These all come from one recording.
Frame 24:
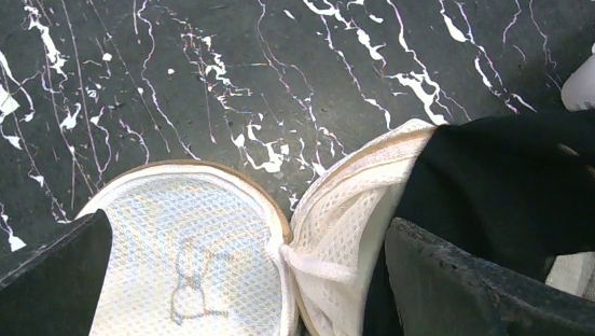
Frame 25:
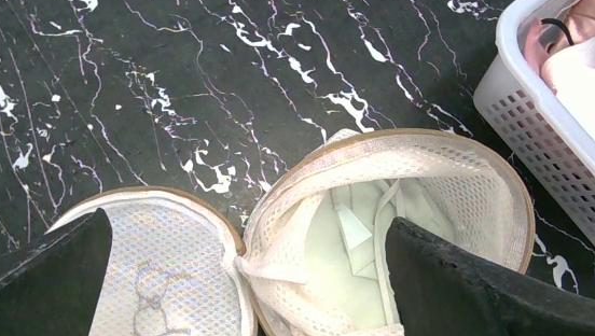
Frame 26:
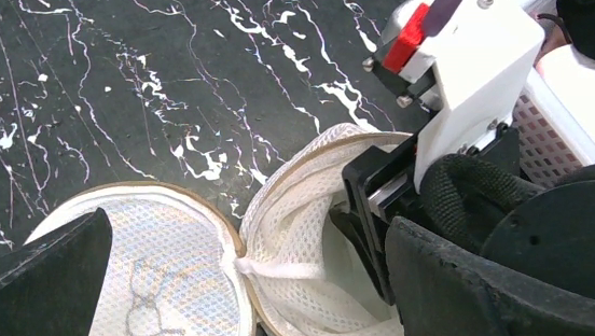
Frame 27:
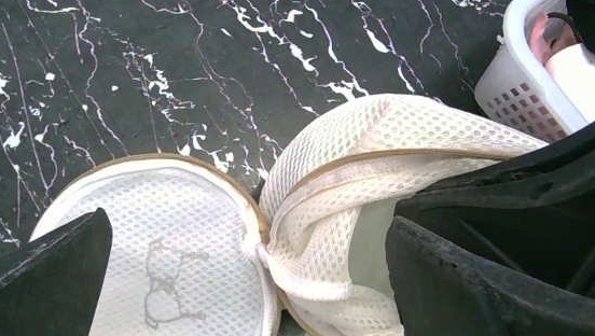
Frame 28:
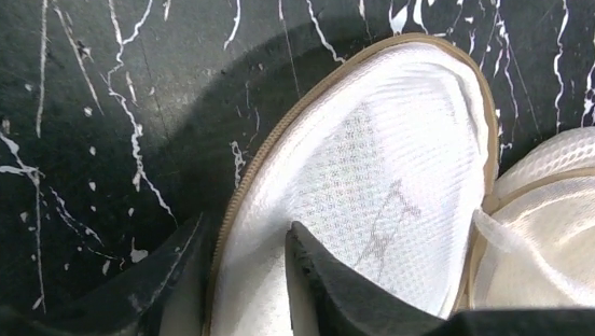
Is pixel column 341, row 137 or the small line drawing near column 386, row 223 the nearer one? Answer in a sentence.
Pretty sure it's pixel column 341, row 137.

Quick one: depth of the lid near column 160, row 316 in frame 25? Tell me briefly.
Around 12.1in.

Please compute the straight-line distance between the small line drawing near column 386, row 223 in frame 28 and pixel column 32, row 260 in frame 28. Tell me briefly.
About 4.9in apart.

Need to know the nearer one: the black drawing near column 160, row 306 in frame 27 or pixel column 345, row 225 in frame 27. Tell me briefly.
Pixel column 345, row 225 in frame 27, it seems.

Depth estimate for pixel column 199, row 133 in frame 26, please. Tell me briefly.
14.1in.

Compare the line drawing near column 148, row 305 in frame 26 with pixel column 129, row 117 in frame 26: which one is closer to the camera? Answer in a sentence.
The nearer one is the line drawing near column 148, row 305 in frame 26.

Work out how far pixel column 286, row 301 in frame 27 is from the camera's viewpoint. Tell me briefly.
Roughly 10.6in from the viewpoint.

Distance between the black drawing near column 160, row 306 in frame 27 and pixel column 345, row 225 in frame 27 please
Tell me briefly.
About 5.2in, straight-line.

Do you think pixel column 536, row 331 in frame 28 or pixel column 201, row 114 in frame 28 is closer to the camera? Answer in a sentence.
The closer one is pixel column 536, row 331 in frame 28.

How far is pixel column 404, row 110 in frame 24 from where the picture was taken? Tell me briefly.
Maybe 14.4in.

